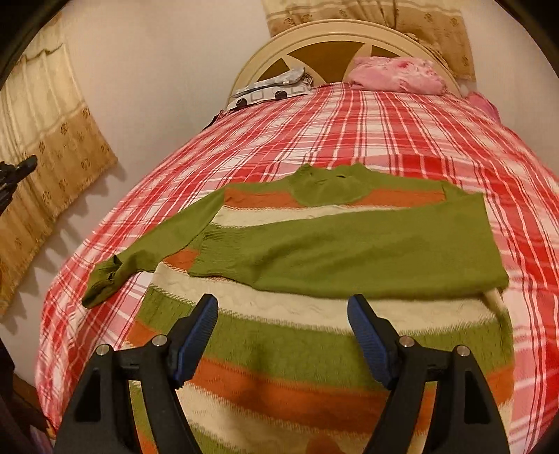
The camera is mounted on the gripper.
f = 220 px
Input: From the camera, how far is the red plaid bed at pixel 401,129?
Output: 41.6 cm
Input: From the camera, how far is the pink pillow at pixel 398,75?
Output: 73.2 cm
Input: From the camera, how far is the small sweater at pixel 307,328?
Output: 16.6 cm
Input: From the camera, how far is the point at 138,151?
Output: 134.8 cm
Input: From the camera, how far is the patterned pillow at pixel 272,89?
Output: 111.8 cm
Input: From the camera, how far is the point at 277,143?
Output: 51.0 cm
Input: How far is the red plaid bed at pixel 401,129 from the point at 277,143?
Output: 32.0 cm
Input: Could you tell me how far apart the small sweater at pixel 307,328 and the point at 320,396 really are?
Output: 5.9 cm
